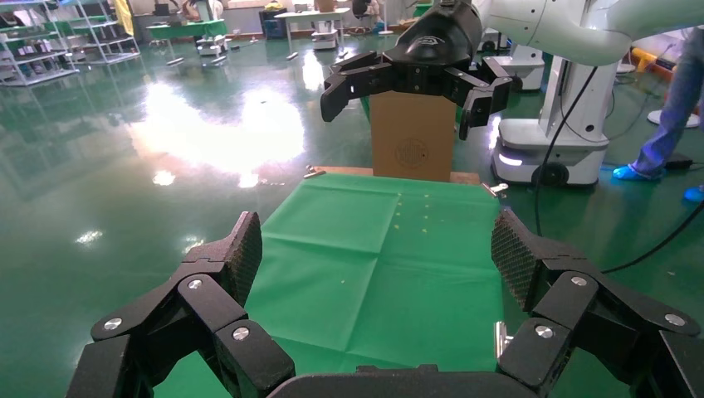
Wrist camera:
How far is the spot at 283,318 from where the picture was taken? I need it in mm. Answer: 721
How far off is the spot at 581,141 from whoever took this picture? I need it in mm. Answer: 1940
Please report the distance between the lens and the spot at 183,335. I need it in mm. Answer: 104
Is the spot at 218,266 less than 200 millimeters from the camera? Answer: yes
Judge whether the spot at 580,137 lies more than 1000 millimeters away from the camera. Answer: yes
Checking: how far is the spot at 334,209 from my camera right now? I need it in mm. Answer: 1059
Please estimate how far the spot at 580,137 lies from the spot at 218,266. I need it in mm. Answer: 2277
